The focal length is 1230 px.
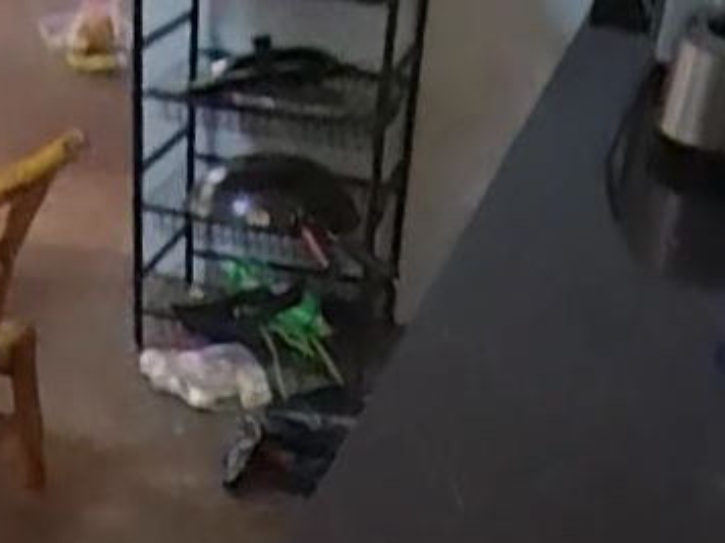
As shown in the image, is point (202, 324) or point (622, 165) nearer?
point (622, 165)

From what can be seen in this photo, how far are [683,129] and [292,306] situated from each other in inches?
43.52

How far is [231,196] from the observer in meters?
2.396

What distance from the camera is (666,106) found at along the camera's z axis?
1550 millimetres

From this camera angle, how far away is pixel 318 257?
2404 mm

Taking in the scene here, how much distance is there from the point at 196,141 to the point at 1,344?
664 millimetres

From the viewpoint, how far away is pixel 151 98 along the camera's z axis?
2428mm

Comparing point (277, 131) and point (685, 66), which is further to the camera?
point (277, 131)

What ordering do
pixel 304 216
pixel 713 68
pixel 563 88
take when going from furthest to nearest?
pixel 304 216
pixel 563 88
pixel 713 68

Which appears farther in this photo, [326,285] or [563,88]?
[326,285]

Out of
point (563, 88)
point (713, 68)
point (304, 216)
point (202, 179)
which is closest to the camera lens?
point (713, 68)

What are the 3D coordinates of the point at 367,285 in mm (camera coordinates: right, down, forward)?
(10, 29, 2499)

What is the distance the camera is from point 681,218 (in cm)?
162.1

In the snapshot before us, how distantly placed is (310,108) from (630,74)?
2.003 ft

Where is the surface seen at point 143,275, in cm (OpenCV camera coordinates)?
(-51.2, 0.9, 284.7)

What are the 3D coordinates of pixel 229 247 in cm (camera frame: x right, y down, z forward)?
(-28.5, -5.2, 260.7)

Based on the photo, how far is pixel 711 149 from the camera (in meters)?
1.607

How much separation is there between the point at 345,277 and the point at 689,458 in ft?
4.936

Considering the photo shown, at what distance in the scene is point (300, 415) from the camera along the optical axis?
90.16 inches

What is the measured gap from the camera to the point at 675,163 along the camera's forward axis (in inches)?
63.20

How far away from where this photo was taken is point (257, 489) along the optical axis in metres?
2.279

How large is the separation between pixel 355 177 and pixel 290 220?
7.82 inches

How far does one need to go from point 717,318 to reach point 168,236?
1.636 m
